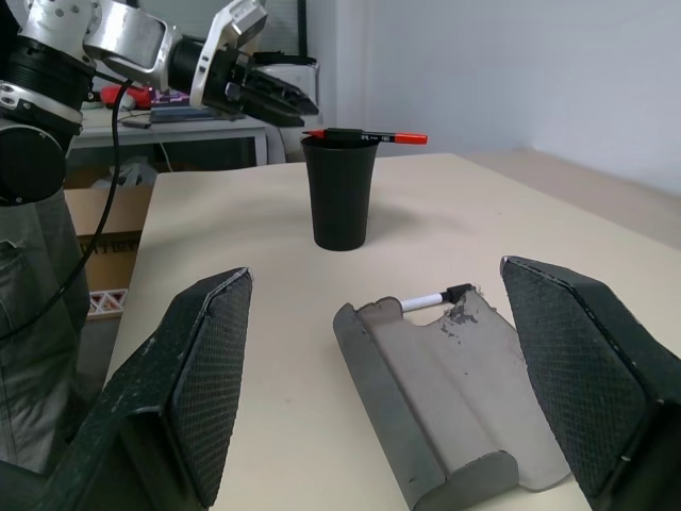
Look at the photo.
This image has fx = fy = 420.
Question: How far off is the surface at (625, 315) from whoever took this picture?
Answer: 6.8 centimeters

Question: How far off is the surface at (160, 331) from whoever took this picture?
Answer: 6.8 centimeters

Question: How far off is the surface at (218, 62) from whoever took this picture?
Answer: 37.1 centimeters

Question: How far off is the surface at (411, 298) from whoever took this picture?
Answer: 38.2 centimeters

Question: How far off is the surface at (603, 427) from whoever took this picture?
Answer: 6.5 centimeters

